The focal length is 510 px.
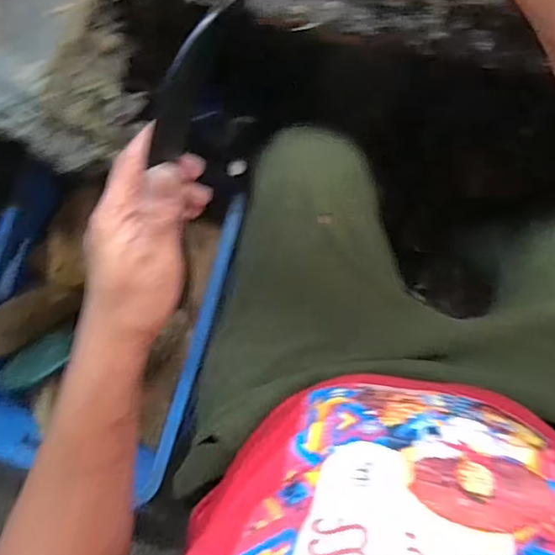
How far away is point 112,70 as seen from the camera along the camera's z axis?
0.44 metres

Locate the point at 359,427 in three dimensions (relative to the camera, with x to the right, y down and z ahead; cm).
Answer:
(5.5, 9.7, 37.5)

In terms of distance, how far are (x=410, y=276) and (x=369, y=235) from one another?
53.2 cm

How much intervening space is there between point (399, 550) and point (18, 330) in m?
0.74

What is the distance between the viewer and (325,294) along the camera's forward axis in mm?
526

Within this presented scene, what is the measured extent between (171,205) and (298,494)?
18.4 centimetres

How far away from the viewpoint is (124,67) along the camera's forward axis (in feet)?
1.50

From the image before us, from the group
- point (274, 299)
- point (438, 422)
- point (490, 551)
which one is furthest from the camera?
point (274, 299)

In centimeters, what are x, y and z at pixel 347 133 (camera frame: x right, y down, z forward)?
(13.9, -29.1, 98.3)

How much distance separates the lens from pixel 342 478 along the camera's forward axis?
333 mm

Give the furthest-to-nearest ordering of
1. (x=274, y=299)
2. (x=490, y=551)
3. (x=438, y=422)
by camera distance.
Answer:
(x=274, y=299) > (x=438, y=422) > (x=490, y=551)

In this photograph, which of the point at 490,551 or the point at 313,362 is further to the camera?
the point at 313,362

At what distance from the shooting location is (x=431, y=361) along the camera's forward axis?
531mm

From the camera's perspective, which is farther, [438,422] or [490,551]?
[438,422]

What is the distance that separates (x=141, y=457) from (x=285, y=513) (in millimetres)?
629

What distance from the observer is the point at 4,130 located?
34.4 cm

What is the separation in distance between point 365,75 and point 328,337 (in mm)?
603

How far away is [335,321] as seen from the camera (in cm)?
53.0

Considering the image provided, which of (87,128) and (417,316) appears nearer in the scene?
(87,128)

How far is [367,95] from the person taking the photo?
0.94 meters

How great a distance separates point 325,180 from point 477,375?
0.23m

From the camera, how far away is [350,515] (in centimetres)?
30.8

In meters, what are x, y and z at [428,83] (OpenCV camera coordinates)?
(0.286, -0.369, 0.920)
